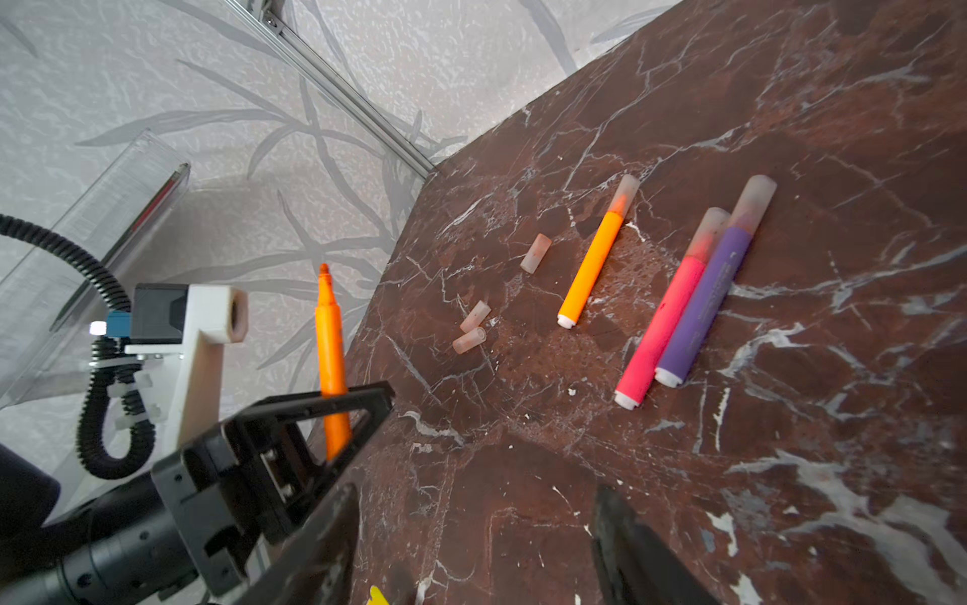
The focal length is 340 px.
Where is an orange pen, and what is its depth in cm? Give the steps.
Position in the image: (585, 278)
Endpoints: (563, 326), (634, 176)
Apparent span = sqrt((634 - 563)^2 + (326 - 176)^2) = 166 px
Real span: about 13.6 cm
Depth = focal length * real span / apparent span = 340 * 13.6 / 166 = 27.9 cm
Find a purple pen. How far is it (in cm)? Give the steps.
Position in the image: (696, 320)
Endpoints: (665, 384), (766, 176)
Apparent span = sqrt((766 - 665)^2 + (384 - 176)^2) = 231 px
Real span: about 13.5 cm
Depth = focal length * real span / apparent span = 340 * 13.5 / 231 = 19.9 cm
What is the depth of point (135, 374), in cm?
18.4
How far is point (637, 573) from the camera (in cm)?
6.8
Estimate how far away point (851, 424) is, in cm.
14.7
